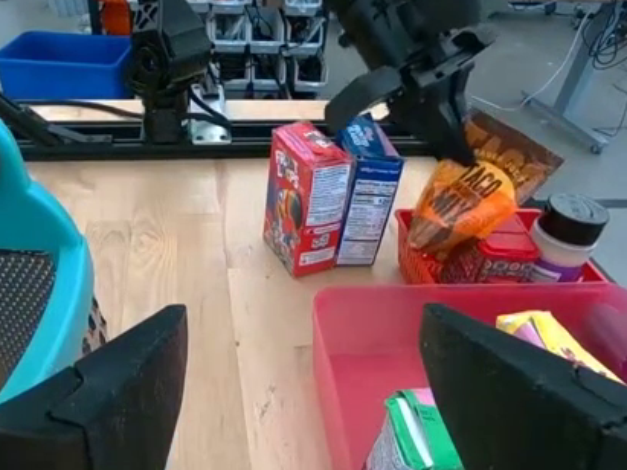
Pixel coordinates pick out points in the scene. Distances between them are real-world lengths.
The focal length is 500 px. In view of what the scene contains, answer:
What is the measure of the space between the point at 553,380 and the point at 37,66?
2.283m

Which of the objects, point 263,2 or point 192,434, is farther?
point 263,2

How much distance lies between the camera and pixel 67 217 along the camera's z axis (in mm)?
185

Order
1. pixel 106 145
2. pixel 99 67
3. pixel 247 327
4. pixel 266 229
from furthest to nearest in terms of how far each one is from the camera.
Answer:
1. pixel 99 67
2. pixel 106 145
3. pixel 266 229
4. pixel 247 327

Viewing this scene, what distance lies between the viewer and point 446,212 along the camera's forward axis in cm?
42.9

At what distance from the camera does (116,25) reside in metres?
2.397

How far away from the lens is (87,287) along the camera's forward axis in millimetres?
176

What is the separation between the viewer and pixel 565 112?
297.8cm

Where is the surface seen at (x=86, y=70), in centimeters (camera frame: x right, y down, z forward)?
(-92.6, -66.9, 190.9)

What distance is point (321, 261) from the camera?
0.472 m

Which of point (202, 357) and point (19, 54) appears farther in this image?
point (19, 54)

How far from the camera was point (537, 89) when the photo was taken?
11.174 feet

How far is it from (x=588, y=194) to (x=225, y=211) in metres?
2.332

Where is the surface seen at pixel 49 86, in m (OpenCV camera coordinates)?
(-1.106, -0.625, 1.945)

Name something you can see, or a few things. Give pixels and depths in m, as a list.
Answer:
- red tray [458,318]: 0.100 m

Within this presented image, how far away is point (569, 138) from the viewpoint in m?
2.891

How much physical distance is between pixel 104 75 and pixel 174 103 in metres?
1.584

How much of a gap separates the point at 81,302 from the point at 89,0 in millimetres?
2639
